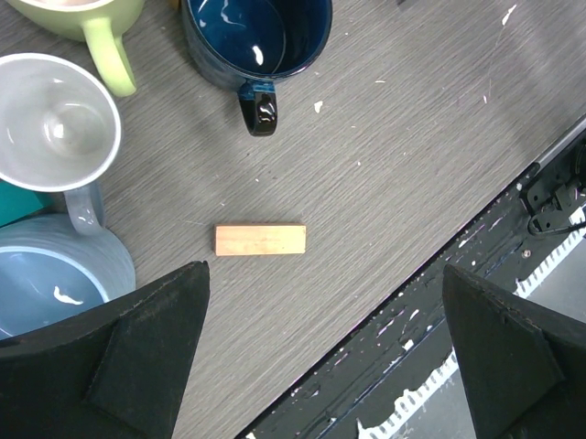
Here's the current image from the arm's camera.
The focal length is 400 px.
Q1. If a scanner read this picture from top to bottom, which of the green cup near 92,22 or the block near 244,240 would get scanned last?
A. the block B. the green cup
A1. A

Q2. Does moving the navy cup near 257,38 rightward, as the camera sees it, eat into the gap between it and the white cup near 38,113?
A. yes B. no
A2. B

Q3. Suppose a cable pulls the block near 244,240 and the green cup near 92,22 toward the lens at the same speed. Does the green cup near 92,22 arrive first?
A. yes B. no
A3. A

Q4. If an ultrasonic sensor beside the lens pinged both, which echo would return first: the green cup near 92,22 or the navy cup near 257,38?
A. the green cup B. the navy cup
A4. A

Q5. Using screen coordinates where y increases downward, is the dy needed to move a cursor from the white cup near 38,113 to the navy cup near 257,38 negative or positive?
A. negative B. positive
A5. A

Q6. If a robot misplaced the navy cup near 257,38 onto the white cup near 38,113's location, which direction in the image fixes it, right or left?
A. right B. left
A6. A

